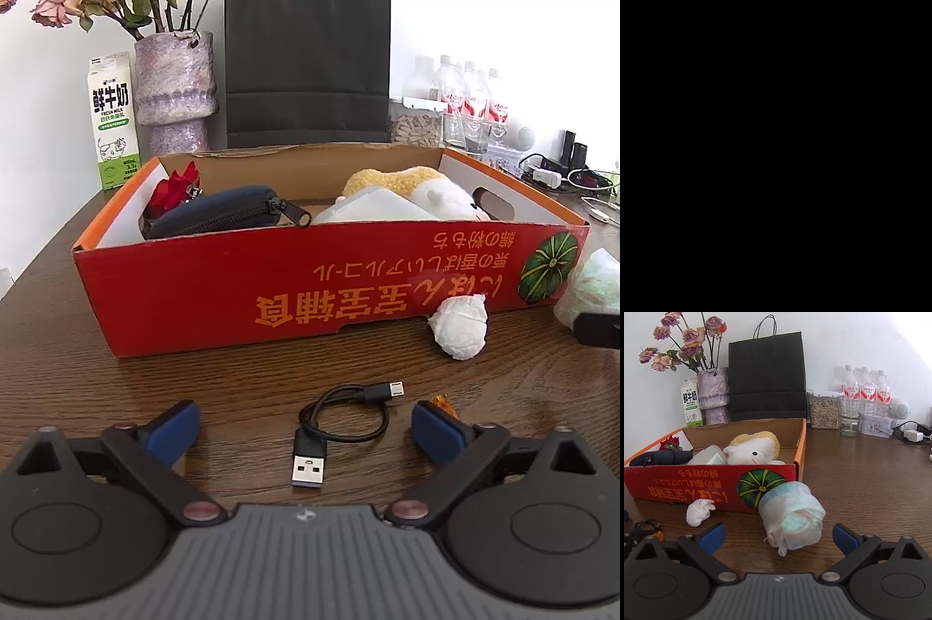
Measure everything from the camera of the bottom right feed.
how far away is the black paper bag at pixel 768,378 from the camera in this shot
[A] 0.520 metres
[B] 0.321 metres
[A] 0.520 metres
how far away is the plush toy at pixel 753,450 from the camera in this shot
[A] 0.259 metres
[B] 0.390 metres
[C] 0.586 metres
[A] 0.259 metres
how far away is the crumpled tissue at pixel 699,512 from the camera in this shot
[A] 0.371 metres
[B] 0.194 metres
[B] 0.194 metres
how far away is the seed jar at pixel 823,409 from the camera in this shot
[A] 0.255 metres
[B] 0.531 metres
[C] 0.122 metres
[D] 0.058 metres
[B] 0.531 metres
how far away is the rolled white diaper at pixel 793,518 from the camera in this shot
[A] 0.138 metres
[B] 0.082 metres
[A] 0.138 metres
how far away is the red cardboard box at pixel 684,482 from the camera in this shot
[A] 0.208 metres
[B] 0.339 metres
[A] 0.208 metres
